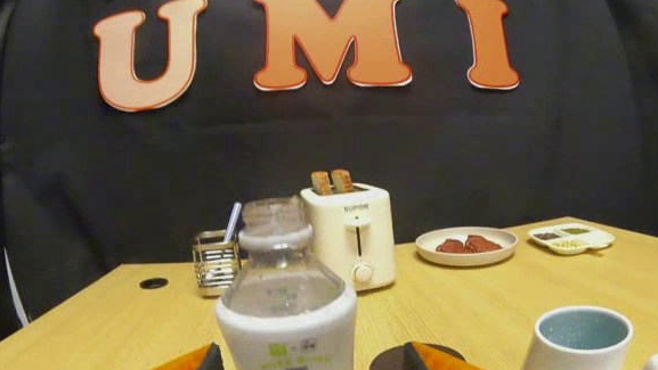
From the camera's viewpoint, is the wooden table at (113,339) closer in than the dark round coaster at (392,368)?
No.
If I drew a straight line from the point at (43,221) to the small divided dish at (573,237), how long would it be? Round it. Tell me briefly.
It comes to 116 cm.
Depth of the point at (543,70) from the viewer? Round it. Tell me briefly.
The depth is 82 cm.
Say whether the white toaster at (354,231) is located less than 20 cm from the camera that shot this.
No.
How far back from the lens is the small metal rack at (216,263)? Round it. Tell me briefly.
The small metal rack at (216,263) sits about 54 cm away.
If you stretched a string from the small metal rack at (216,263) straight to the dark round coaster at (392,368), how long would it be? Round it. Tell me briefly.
My estimate is 34 cm.
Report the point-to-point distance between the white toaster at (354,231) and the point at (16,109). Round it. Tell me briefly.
I'd say 92 cm.
